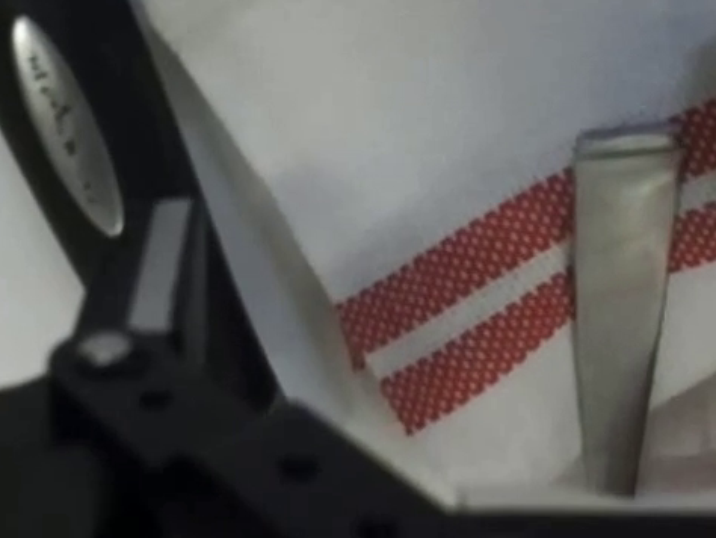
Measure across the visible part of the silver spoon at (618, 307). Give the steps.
True span: about 1.4 cm
Edges: (574, 304), (663, 312)
Span in pixels = sqrt((663 - 574)^2 + (312 - 304)^2) = 89 px
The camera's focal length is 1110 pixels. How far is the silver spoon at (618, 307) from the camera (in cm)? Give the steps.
Distance = focal length * true span / span in pixels = 1110 * 1.4 / 89 = 17.5 cm
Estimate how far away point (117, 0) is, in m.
0.183
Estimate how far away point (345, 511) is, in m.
0.086
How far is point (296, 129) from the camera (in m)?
0.178
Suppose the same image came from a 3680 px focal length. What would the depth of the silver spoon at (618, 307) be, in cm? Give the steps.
Distance = focal length * true span / span in pixels = 3680 * 1.4 / 89 = 57.9 cm
